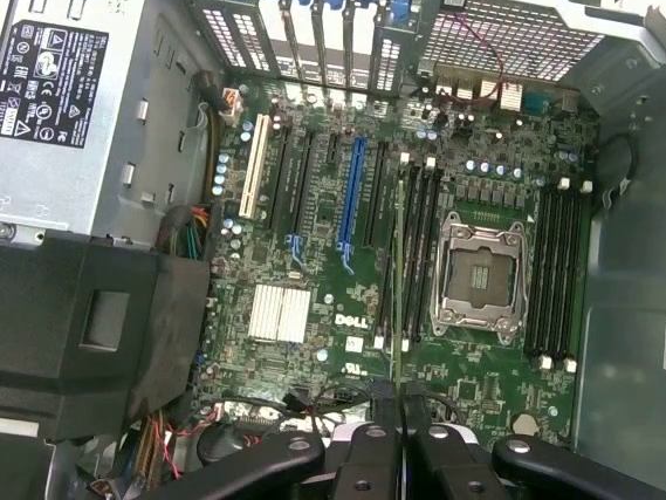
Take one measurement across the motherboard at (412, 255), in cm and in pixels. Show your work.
Actual span ≈ 30.7 cm
Edge pixels: (220, 239), (584, 271)
Span in pixels = √((584 − 220)² + (271 − 239)²) = 365 px
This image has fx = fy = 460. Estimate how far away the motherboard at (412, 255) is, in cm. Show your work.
Depth = focal length × actual span / span in pixels = 460 × 30.7 / 365 = 38.7 cm
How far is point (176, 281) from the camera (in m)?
0.287
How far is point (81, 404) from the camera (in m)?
0.231
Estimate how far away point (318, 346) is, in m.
0.373
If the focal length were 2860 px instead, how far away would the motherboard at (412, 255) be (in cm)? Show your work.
Depth = focal length × actual span / span in pixels = 2860 × 30.7 / 365 = 240.6 cm
